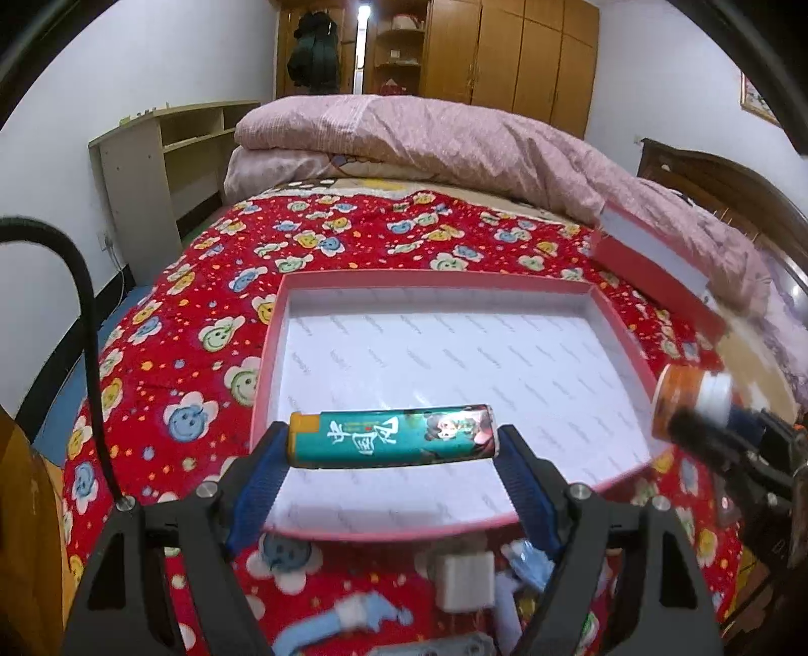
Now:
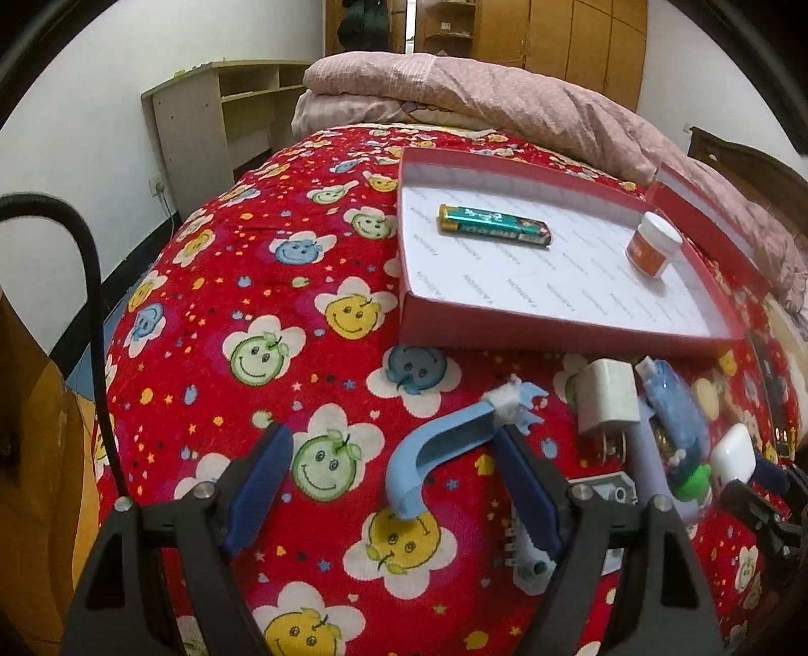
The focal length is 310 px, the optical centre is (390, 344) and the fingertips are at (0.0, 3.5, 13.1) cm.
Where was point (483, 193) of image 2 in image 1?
[375, 312]
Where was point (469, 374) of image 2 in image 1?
[329, 562]
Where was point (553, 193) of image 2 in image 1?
[460, 296]
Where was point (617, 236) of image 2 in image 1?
[538, 336]
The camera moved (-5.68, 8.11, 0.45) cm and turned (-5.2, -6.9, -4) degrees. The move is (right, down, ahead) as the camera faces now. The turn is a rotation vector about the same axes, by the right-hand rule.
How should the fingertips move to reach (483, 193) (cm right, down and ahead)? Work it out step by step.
Match in image 1: (375, 312)
Lens distortion: too large to triangulate
Depth ≈ 22.8 cm
Right of the camera ≈ 7.7 cm
Down from the camera ≈ -12.6 cm
Offset = (right, down, depth) - fingertips = (7.7, -12.6, 22.8) - (0.0, 3.5, 13.1) = (7.7, -16.1, 9.7) cm
Is that point where the fingertips would close? no
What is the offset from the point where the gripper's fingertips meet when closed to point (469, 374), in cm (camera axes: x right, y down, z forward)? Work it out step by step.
Match in image 1: (329, 562)
Lens distortion: too large to triangulate
Depth ≈ 13.6 cm
Right of the camera = (x - centre x) × depth / focal length = (469 - 390) × 13.6 / 310 = 3.5 cm
Down from the camera = (y - centre y) × depth / focal length = (374 - 344) × 13.6 / 310 = 1.3 cm
Offset = (right, down, depth) - fingertips = (3.5, 1.3, 13.6) - (0.0, 3.5, 13.1) = (3.5, -2.2, 0.5) cm
Is that point where the fingertips would close? no
